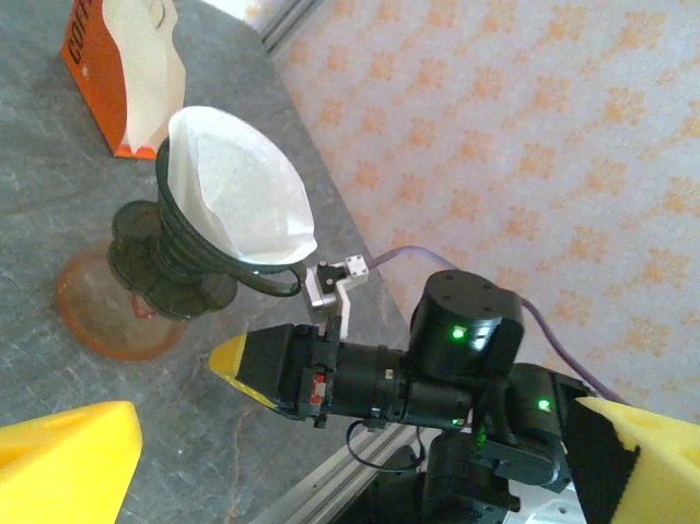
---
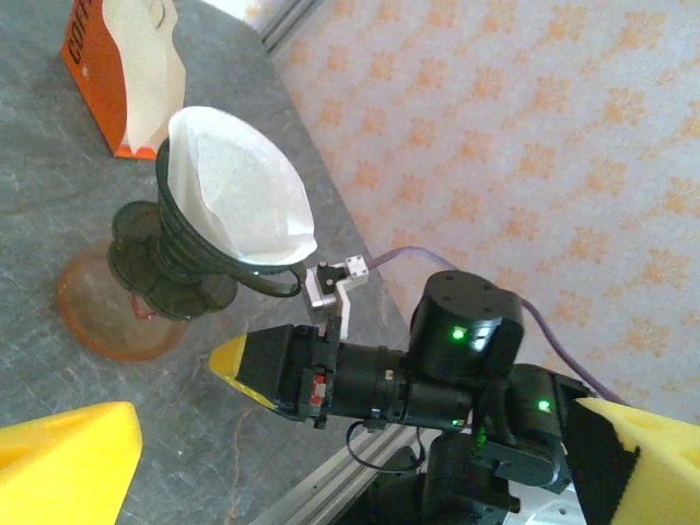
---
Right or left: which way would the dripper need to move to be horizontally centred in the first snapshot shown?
right

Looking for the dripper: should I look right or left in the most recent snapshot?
left

